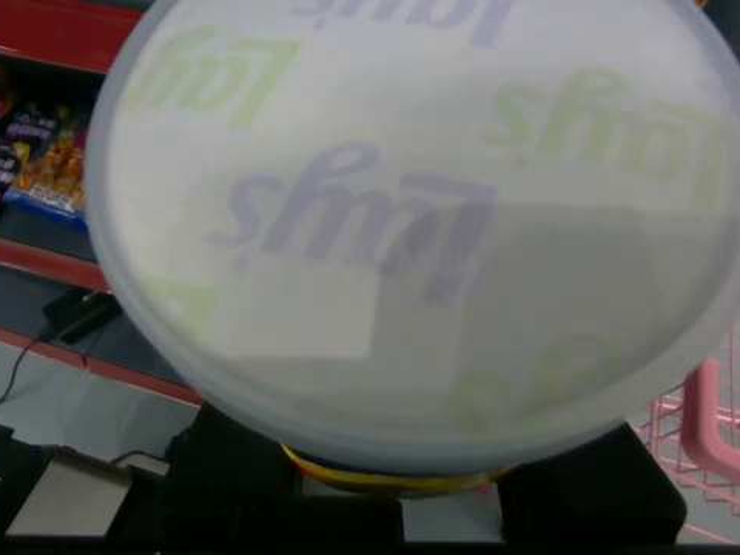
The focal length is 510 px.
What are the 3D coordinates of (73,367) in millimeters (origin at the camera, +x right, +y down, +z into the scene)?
(-694, 211, 1144)

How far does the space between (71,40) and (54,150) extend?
1.756 ft

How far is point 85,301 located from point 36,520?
96.4cm

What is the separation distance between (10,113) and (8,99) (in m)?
0.023

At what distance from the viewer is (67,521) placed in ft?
0.812

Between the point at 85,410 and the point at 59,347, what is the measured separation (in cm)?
15.4

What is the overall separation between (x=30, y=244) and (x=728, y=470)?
846mm

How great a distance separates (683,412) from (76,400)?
1.168 m

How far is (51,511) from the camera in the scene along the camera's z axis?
9.88 inches

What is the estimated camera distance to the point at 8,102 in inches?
32.66

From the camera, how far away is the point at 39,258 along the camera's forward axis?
0.719 metres

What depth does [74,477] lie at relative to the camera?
26.1 centimetres

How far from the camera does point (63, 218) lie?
0.711 m

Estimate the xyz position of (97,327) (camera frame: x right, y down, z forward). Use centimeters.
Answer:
(-60.6, 11.2, 109.2)

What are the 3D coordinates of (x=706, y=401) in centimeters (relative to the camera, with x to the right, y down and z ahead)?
(25.5, 9.4, 39.4)

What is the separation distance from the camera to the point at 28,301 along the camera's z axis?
3.743 feet

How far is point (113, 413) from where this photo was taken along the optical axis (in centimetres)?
110.0

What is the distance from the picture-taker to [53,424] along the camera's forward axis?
109.3 cm
